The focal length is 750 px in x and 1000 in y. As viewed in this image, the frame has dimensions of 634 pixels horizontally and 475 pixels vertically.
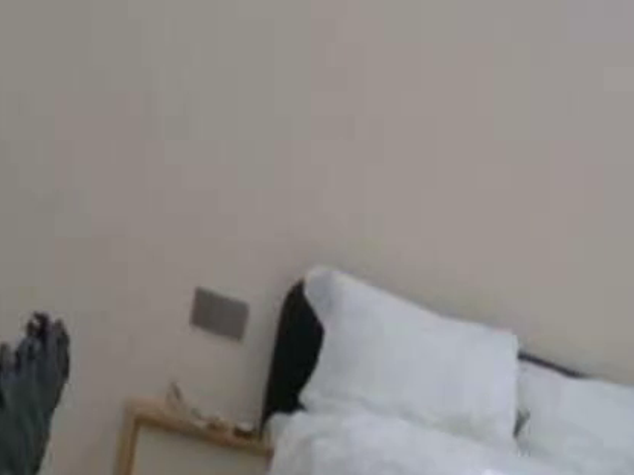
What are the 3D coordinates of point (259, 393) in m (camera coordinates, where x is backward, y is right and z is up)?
(-2.349, -0.184, -0.376)

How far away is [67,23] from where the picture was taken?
7.181 ft

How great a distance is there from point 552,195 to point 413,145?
21.32 inches

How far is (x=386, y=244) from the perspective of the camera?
2475 mm

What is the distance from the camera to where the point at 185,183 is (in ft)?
7.515

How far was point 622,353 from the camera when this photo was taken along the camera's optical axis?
2754 millimetres

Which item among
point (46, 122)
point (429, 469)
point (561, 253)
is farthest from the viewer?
point (561, 253)

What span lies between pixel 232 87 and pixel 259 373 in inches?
26.51

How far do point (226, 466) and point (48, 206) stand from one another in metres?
0.776

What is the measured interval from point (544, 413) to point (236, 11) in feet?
4.470

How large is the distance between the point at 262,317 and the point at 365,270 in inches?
14.17

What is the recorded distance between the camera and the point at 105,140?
2.219 meters

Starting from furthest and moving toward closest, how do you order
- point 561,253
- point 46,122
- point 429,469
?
point 561,253
point 46,122
point 429,469

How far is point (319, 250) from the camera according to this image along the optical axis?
7.911 feet

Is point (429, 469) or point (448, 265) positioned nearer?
point (429, 469)

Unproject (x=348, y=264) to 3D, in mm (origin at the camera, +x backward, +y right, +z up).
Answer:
(-2438, 101, -69)

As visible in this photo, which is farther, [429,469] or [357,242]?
[357,242]

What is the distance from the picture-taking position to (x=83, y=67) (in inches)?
86.62

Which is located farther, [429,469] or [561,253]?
[561,253]

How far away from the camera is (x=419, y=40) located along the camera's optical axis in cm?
250.3

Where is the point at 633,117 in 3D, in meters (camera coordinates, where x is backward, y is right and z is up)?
(-2.739, 1.142, 0.318)

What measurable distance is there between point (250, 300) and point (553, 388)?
40.52 inches

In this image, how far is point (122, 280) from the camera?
2.226 m
